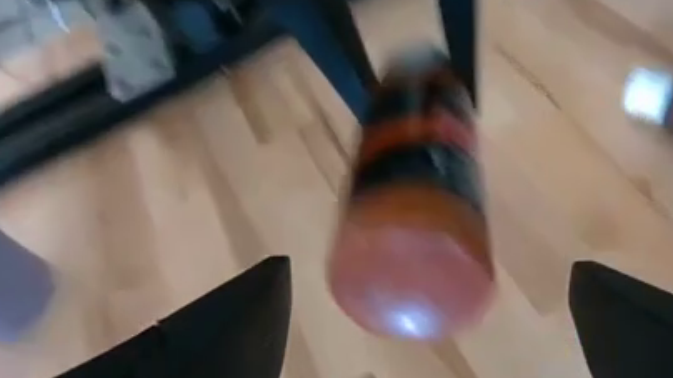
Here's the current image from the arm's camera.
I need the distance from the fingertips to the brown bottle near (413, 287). approximately 1.3 centimetres
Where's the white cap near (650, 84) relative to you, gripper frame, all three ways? 14.1 centimetres to the right, 0.6 centimetres up and 21.1 centimetres forward
